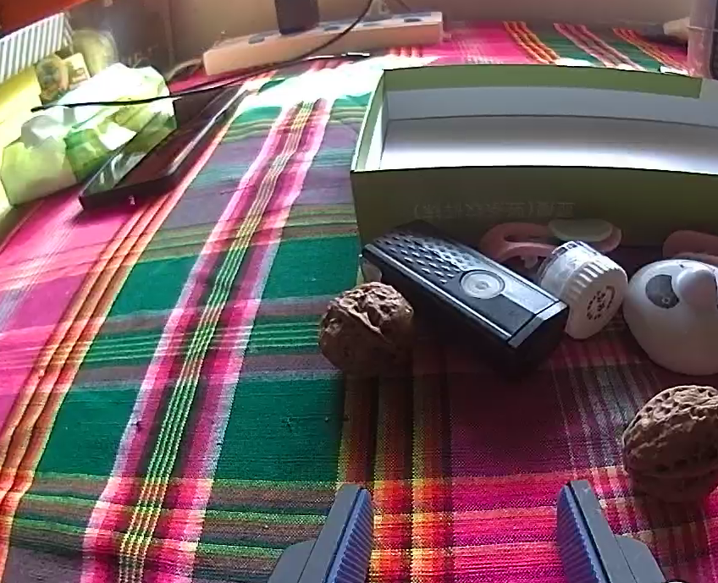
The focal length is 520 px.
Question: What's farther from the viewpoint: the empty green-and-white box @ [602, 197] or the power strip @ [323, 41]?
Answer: power strip

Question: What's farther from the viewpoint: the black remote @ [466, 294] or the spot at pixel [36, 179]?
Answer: spot at pixel [36, 179]

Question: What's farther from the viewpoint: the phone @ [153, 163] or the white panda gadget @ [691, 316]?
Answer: phone

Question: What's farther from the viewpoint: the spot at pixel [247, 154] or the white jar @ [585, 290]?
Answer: spot at pixel [247, 154]

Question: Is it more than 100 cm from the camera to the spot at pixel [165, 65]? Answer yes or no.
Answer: No

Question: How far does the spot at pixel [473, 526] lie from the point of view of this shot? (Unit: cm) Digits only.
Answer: 11.4

